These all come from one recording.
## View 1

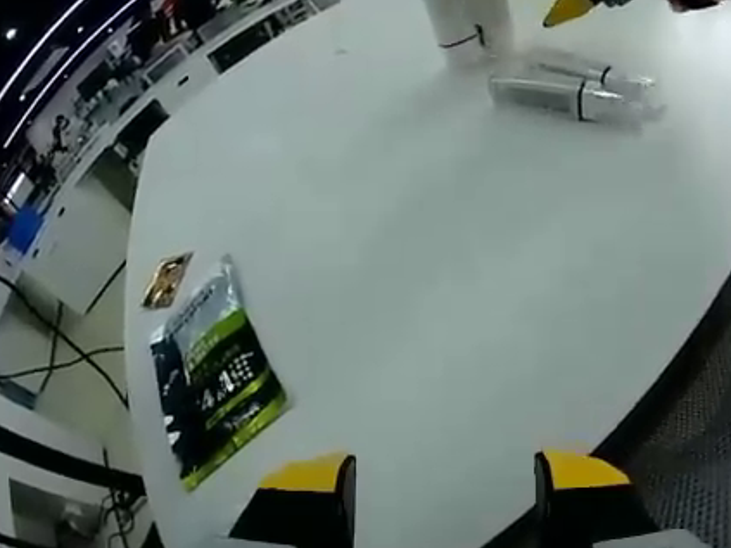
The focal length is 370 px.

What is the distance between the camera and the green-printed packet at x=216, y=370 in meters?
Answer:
0.24 meters.
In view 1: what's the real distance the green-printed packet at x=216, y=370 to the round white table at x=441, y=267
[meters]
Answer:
0.17 meters.
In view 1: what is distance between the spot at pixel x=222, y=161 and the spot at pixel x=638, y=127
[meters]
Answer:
0.47 meters.
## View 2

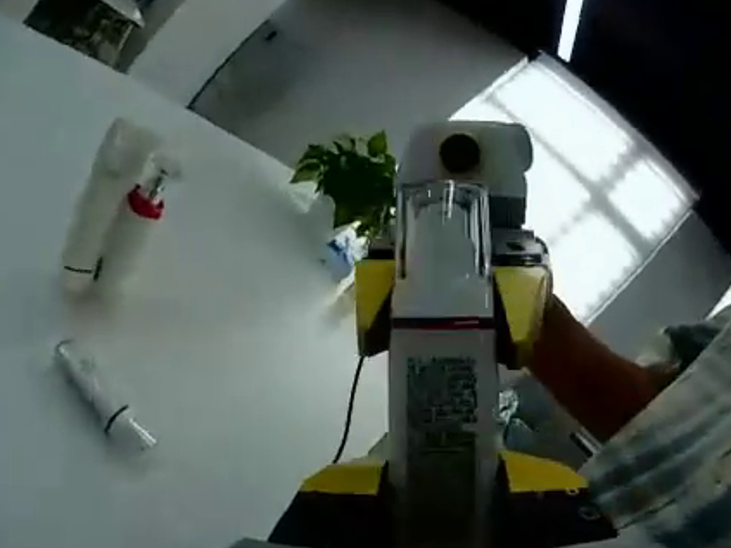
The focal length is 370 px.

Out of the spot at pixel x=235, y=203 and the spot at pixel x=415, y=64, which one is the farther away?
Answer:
The spot at pixel x=415, y=64.
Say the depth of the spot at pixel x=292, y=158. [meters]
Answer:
2.85 meters.
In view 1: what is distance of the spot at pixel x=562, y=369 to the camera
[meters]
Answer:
0.15 meters.
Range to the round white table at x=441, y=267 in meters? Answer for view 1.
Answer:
0.21 meters.
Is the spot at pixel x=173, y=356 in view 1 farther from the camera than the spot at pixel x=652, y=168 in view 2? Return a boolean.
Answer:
False
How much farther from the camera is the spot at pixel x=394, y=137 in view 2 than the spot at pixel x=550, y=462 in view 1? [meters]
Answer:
2.53 meters.
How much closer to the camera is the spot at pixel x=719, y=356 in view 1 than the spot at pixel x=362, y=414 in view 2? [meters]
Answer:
0.45 meters.
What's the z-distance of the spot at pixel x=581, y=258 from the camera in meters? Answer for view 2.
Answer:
2.20 meters.
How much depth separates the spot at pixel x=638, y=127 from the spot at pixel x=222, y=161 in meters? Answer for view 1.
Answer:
0.25 meters.
